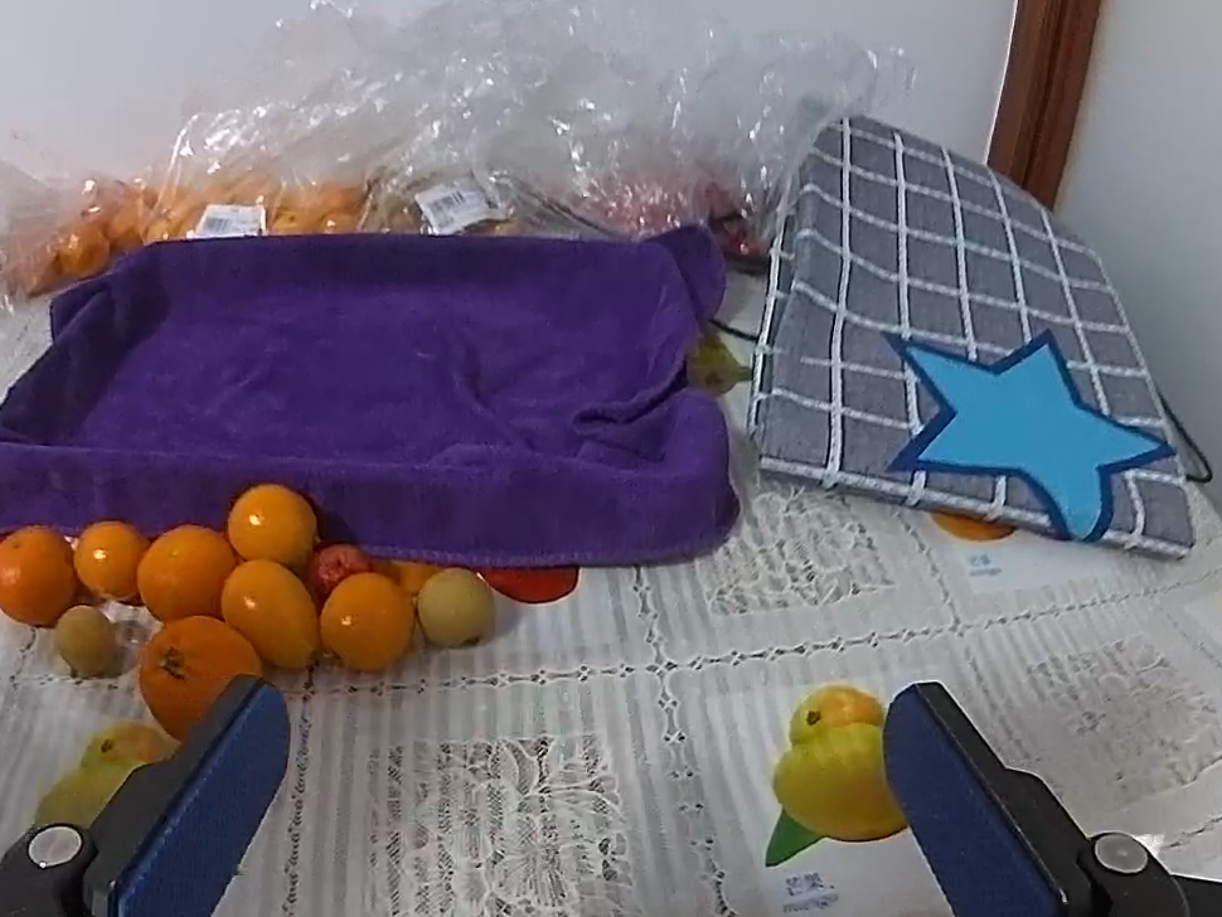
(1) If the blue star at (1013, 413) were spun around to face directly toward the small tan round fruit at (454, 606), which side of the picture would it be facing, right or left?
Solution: left
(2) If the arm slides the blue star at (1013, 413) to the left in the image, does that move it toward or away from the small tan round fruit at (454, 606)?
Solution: toward
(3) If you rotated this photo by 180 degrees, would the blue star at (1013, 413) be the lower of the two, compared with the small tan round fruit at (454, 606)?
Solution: yes
